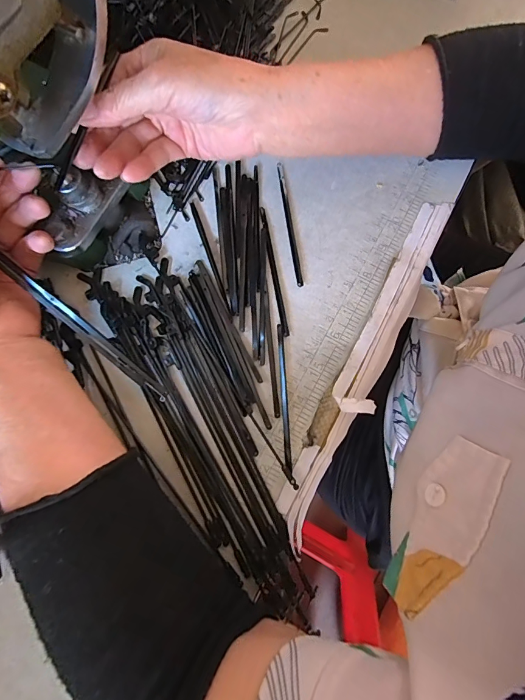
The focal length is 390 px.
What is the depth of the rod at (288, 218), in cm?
29.2
